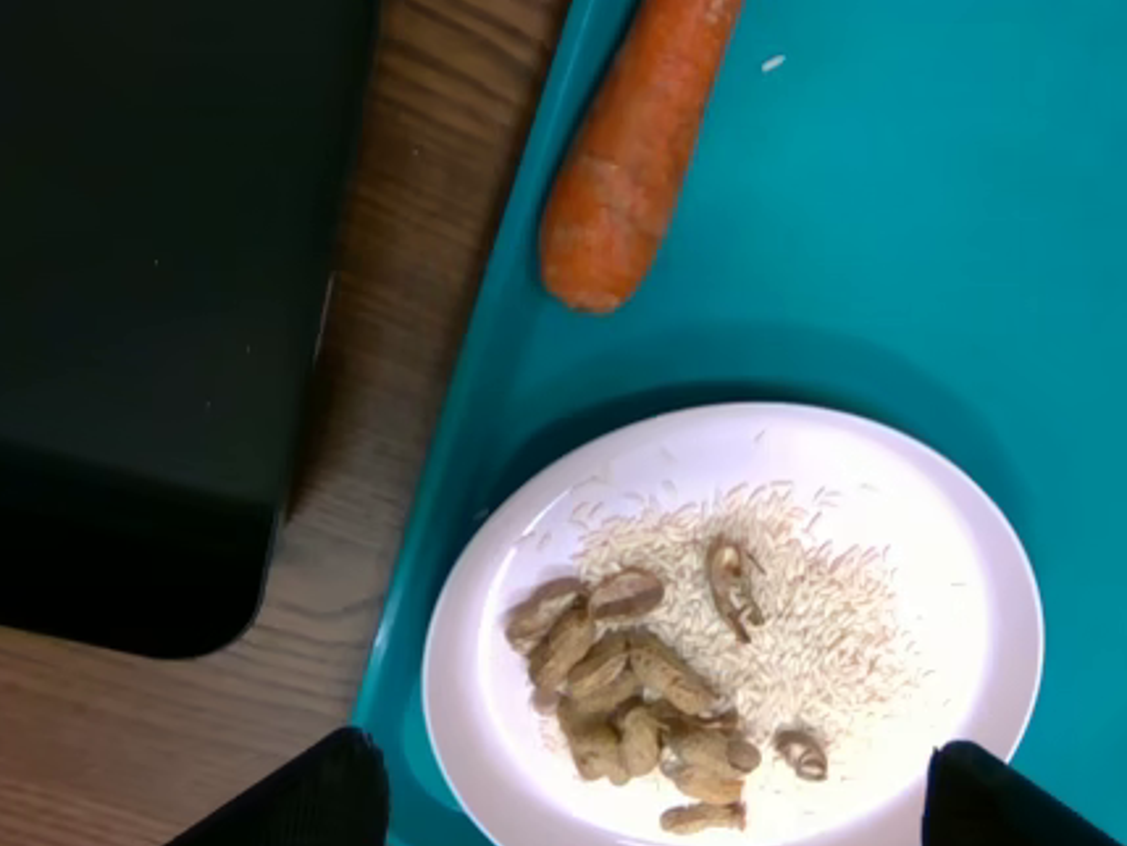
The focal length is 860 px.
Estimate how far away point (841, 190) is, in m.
0.219
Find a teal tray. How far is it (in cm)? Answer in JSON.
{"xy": [1020, 248], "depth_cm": 22.7}
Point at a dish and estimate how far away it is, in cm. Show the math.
Position in the image: (700, 455)
Edge pixels: (426, 662), (1038, 662)
Size in pixels = 1038 - 426 = 612 px
Physical size ≈ 18.3 cm
Depth = focal length * physical size / size in pixels = 860 * 18.3 / 612 = 25.7 cm
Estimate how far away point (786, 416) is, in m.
0.228
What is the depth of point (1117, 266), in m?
0.231
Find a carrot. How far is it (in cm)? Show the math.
Position in the image: (613, 203)
Edge pixels: (582, 127), (686, 162)
Size in pixels = sqrt((686 - 582)^2 + (162 - 127)^2) = 110 px
Physical size ≈ 2.5 cm
Depth = focal length * physical size / size in pixels = 860 * 2.5 / 110 = 19.5 cm
